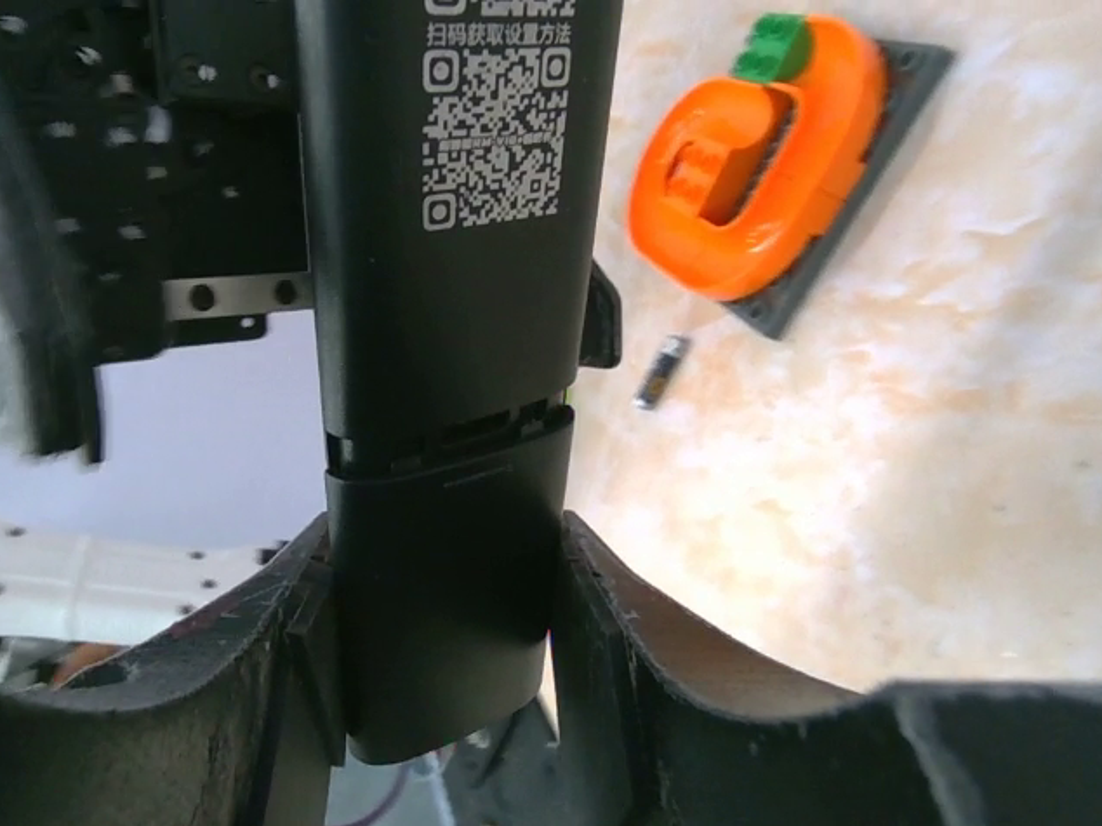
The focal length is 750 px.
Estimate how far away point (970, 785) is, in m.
0.031
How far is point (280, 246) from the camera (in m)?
0.177
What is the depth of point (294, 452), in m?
0.786
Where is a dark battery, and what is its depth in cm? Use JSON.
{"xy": [663, 371], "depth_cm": 40.3}
